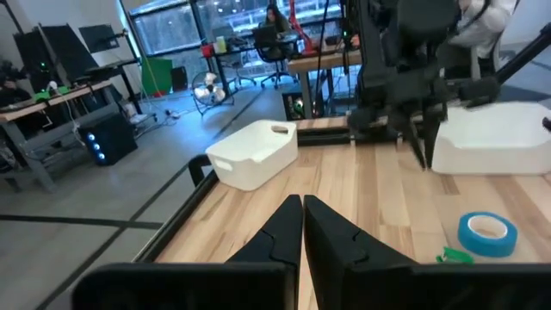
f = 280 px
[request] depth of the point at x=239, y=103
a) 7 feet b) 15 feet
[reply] b)
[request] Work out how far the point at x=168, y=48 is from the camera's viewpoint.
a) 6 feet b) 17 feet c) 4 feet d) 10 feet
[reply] b)
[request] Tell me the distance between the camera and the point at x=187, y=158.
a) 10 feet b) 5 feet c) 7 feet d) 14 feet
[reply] a)
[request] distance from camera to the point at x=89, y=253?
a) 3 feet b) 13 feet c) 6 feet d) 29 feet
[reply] c)
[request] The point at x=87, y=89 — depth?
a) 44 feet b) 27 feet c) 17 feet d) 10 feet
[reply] d)
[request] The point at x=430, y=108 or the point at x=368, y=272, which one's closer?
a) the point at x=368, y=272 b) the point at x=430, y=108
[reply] a)
